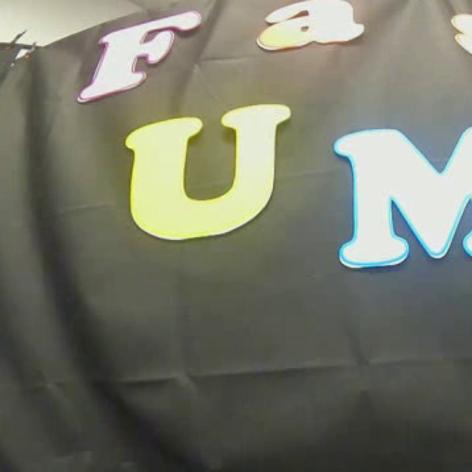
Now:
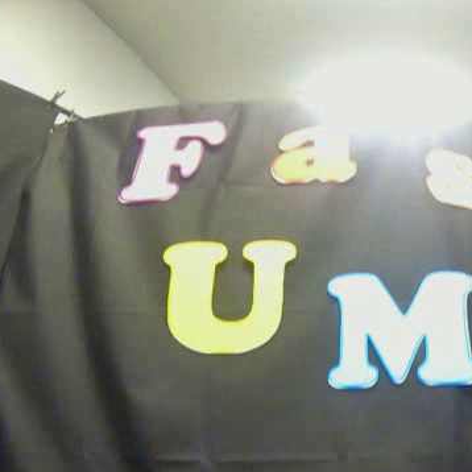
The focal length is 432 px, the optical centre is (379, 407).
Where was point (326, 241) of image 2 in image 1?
[329, 102]
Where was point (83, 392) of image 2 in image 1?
[40, 311]
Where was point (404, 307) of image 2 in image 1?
[439, 165]
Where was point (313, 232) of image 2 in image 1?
[311, 94]
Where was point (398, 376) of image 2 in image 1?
[437, 249]
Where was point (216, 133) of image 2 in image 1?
[190, 21]
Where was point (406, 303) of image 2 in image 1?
[442, 161]
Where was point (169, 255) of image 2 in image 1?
[132, 138]
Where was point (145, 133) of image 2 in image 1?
[109, 38]
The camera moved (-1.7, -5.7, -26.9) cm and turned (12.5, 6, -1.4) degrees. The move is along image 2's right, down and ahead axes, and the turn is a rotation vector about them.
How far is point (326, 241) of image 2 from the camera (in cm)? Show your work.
Match in image 1: (329, 102)
Lens distortion: too large to triangulate
Depth by eye ≈ 101.0 cm
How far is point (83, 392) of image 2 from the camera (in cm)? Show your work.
Match in image 1: (40, 311)
Lens distortion: too large to triangulate
Depth by eye ≈ 86.7 cm
